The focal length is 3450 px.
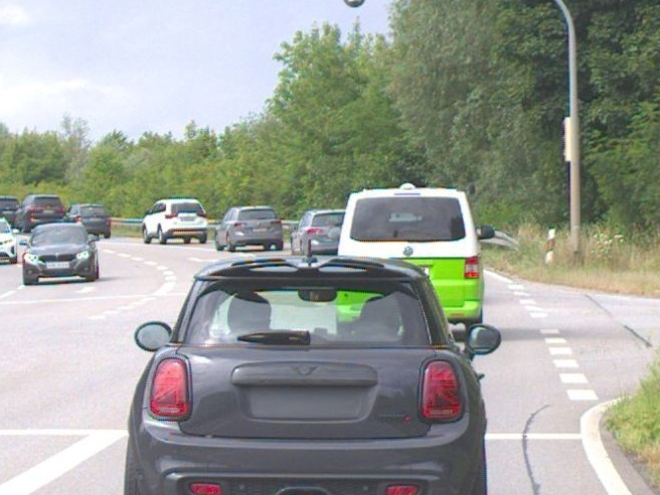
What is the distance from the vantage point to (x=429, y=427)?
1546 cm

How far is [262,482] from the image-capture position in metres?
15.5

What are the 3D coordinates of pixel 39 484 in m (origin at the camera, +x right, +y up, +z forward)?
(-1.74, -1.41, 20.64)

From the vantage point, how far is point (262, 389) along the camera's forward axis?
1540 cm

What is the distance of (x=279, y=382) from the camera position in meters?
15.5

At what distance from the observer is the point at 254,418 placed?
15.5 m

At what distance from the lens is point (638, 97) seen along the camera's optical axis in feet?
262

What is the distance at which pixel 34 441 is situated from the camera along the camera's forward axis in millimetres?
24757

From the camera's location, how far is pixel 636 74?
78.6 m

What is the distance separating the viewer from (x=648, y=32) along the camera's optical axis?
7944cm

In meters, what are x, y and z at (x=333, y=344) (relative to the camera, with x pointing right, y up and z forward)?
(0.02, -0.44, 15.65)
